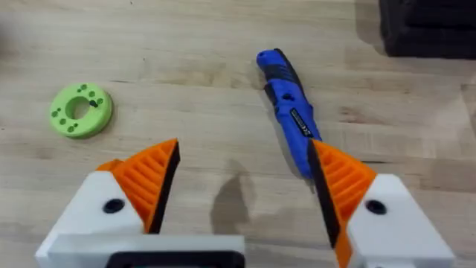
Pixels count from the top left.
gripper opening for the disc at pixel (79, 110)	0.093 metres
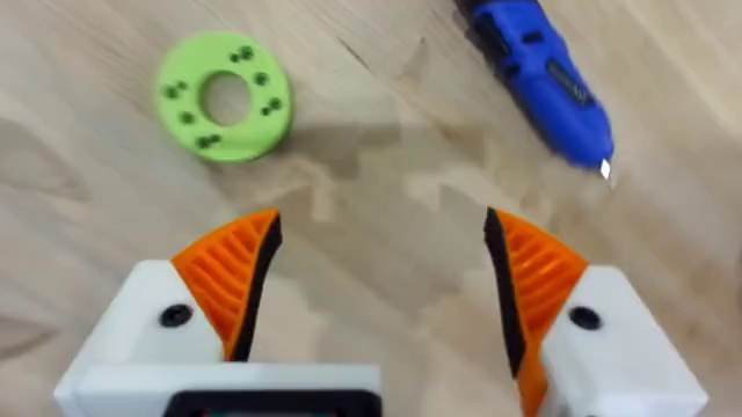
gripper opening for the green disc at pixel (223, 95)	0.089 metres
